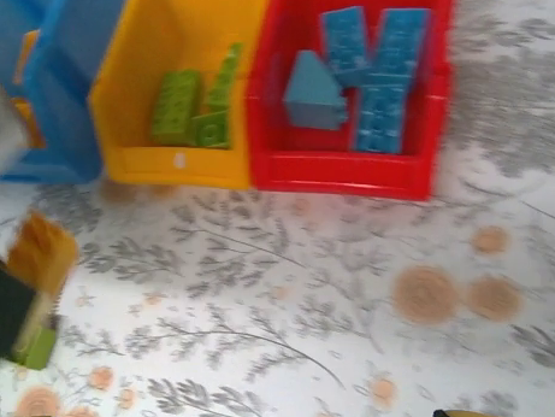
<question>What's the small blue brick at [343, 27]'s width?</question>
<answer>around 3.1 cm</answer>
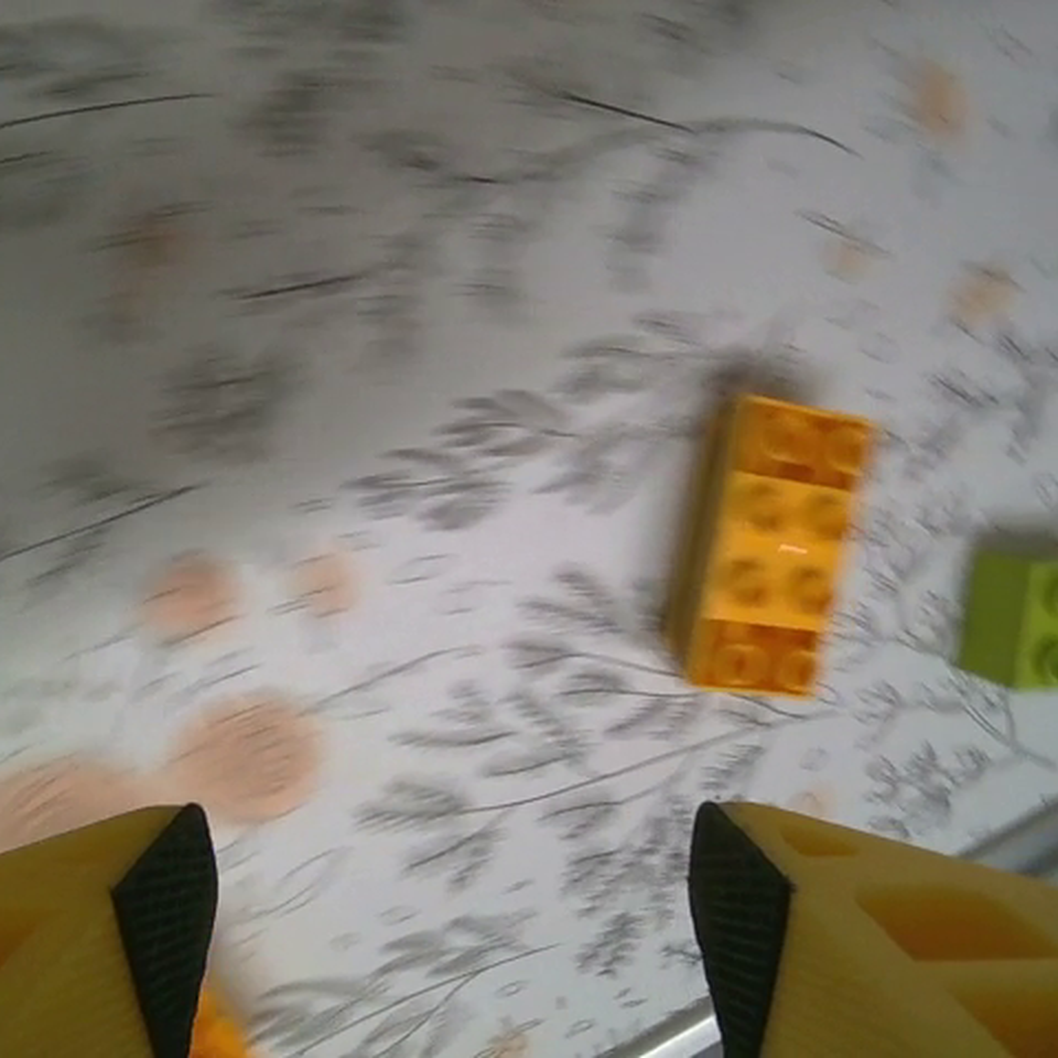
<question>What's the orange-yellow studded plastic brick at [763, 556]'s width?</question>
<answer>around 3.2 cm</answer>
